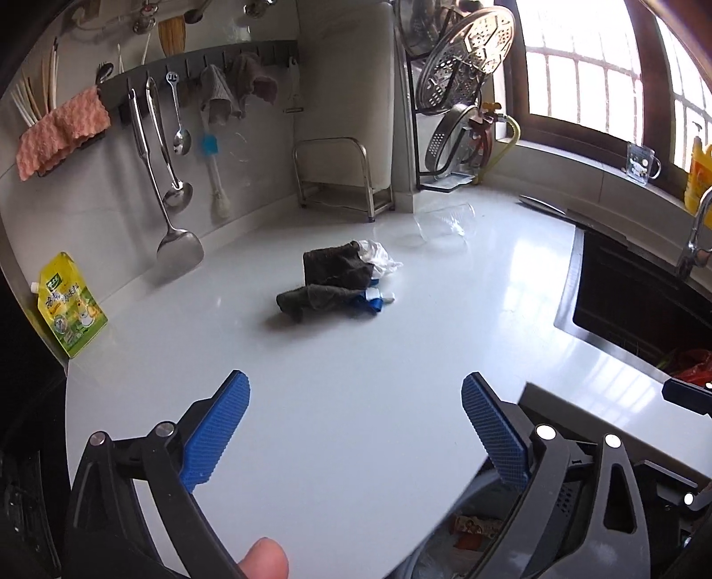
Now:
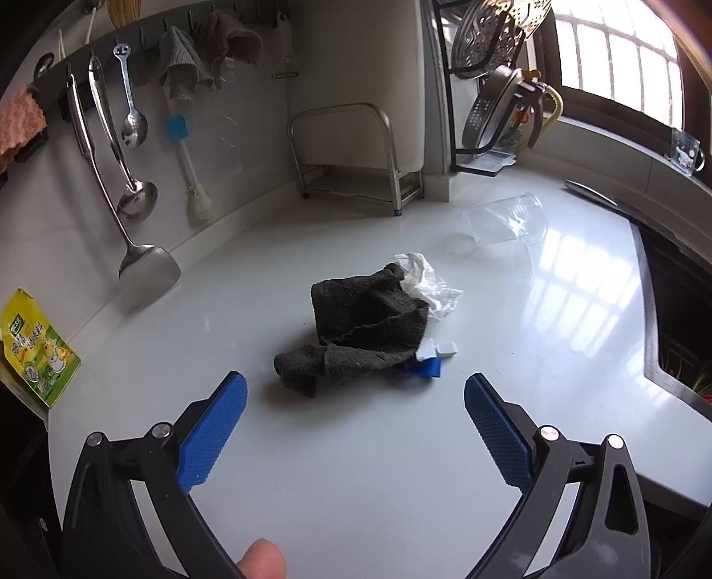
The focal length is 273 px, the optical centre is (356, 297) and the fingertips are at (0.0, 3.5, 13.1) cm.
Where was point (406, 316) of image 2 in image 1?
[359, 270]
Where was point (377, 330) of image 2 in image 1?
[341, 279]
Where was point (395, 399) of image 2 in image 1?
[352, 324]
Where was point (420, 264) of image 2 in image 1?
[375, 247]
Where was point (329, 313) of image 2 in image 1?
[313, 269]
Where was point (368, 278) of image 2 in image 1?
[338, 248]
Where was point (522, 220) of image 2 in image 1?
[457, 220]
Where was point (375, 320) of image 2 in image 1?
[340, 272]
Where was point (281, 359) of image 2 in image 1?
[280, 295]
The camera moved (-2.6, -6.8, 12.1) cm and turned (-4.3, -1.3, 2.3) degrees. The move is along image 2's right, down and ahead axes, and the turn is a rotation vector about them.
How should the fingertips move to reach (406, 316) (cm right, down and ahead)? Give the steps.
Same point in image 1: (359, 270)
Lens distortion: small
Corrected for the turn = (359, 270) rotated by (4.3, 1.3, -2.3) degrees = (364, 249)
Shift in y = 249 - 316 = -67 px
Pixels from centre = 249 - 297 = -48 px
Depth = (focal length * move down - pixels from centre * move ahead) / shift = (273 * (-6.8) - (-48) * 12.1) / (-67) = (-1856.4 - (-580.8)) / (-67) = -1275.6 / (-67) = 19.0 cm
Right of the camera = (x - centre x) * depth / focal length = (406 - 356) * 19.0 / 273 = 3.5 cm
Down from the camera = (y - centre y) * depth / focal length = (316 - 297) * 19.0 / 273 = 1.3 cm
From the fingertips = (right, down, depth) - fingertips = (3.5, 1.3, 19.0) - (0.0, 3.5, 13.1) = (3.5, -2.2, 5.9) cm
Between the fingers? no
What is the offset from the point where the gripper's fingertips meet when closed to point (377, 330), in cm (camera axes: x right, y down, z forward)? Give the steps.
Same point in image 1: (341, 279)
Lens distortion: small
Corrected for the turn = (341, 279) rotated by (4.3, 1.3, -2.3) degrees = (346, 259)
Shift in y = 259 - 330 = -71 px
Pixels from centre = 259 - 297 = -38 px
Depth = (focal length * move down - pixels from centre * move ahead) / shift = (273 * (-6.8) - (-38) * 12.1) / (-71) = (-1856.4 - (-459.8)) / (-71) = -1396.6 / (-71) = 19.7 cm
Right of the camera = (x - centre x) * depth / focal length = (377 - 356) * 19.7 / 273 = 1.5 cm
Down from the camera = (y - centre y) * depth / focal length = (330 - 297) * 19.7 / 273 = 2.4 cm
From the fingertips = (right, down, depth) - fingertips = (1.5, 2.4, 19.7) - (0.0, 3.5, 13.1) = (1.5, -1.1, 6.6) cm
Between the fingers? no
